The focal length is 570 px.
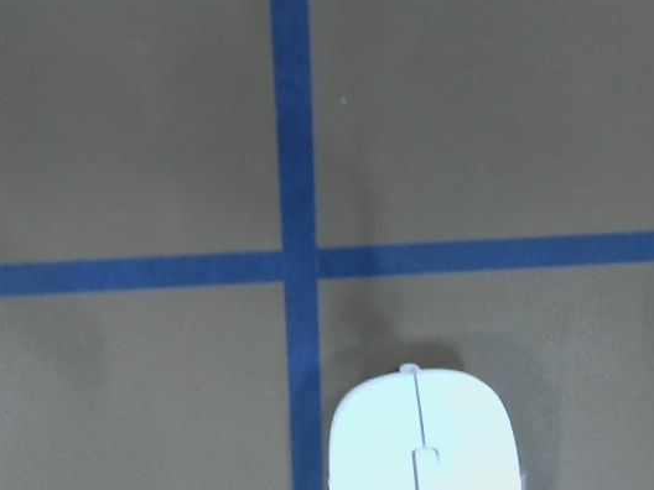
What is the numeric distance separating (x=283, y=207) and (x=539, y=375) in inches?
3.95

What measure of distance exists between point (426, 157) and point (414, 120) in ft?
0.037

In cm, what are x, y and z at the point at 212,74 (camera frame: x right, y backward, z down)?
(-3.1, -15.4, -4.6)

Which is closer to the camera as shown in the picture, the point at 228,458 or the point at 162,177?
the point at 162,177

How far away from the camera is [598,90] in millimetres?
162

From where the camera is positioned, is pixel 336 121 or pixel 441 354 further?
pixel 441 354

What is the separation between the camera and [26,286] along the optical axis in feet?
0.548

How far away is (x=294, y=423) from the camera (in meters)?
0.186

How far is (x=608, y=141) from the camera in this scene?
0.166m

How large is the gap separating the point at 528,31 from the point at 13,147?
144mm

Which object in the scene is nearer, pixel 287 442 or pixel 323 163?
pixel 323 163

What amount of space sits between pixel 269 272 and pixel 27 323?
0.237ft

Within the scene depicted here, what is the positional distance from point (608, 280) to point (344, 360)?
8.6 centimetres

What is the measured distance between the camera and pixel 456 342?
0.182 meters

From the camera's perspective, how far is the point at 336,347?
7.07 inches

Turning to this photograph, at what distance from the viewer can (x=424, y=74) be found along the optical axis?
157 millimetres

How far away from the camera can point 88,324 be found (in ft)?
0.563

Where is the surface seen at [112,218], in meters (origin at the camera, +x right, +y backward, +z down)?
(-0.061, -0.163, -0.008)

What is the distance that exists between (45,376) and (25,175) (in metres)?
0.061

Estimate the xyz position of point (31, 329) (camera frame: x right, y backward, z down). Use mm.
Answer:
(-87, -171, 25)

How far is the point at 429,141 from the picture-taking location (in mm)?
163
